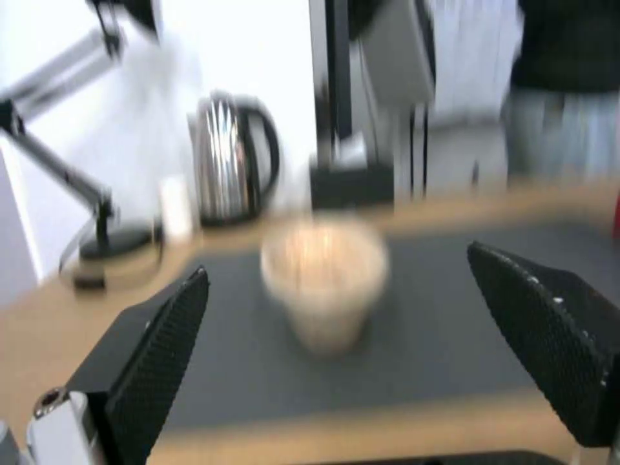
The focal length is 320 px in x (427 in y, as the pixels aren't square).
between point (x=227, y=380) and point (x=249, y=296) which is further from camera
point (x=249, y=296)
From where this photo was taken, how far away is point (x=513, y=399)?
~10.5 inches
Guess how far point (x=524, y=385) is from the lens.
~11.0 inches
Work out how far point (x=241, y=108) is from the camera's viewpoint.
~28.7 inches
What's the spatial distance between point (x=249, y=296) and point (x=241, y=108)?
~15.5 inches
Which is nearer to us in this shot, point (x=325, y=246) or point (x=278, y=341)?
point (x=278, y=341)
